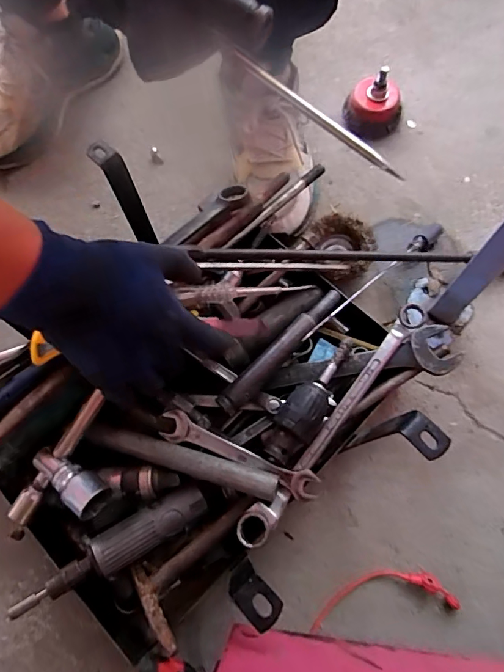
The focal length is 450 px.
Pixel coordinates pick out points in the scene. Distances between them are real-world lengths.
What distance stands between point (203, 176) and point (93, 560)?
43.9cm

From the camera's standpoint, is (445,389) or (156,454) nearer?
(156,454)

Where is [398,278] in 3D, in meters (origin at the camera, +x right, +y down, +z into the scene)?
(0.161, -0.063, 0.495)

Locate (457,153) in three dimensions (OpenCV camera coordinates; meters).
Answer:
(0.254, -0.226, 0.551)

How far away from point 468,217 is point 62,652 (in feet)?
1.935

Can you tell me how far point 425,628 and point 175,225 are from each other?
0.470 m

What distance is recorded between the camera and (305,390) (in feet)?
1.237

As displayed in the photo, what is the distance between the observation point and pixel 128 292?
301mm

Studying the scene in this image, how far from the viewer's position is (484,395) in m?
0.435

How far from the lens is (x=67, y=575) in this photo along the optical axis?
1.120ft

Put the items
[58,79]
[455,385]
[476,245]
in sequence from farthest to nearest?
1. [58,79]
2. [476,245]
3. [455,385]

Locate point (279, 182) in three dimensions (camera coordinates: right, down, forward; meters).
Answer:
(0.028, -0.155, 0.450)

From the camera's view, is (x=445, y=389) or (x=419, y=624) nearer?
(x=419, y=624)

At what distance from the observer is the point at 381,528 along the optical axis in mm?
400

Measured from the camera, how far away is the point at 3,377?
0.397 meters

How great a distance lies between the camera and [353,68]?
0.604 m

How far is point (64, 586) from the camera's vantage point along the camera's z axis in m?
0.341

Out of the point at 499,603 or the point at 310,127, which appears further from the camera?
the point at 310,127

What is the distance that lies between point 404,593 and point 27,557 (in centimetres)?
33.7

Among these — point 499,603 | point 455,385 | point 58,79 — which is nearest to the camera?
point 499,603

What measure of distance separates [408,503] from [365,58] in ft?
1.850

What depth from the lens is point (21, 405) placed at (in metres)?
0.354

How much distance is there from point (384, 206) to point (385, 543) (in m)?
0.366
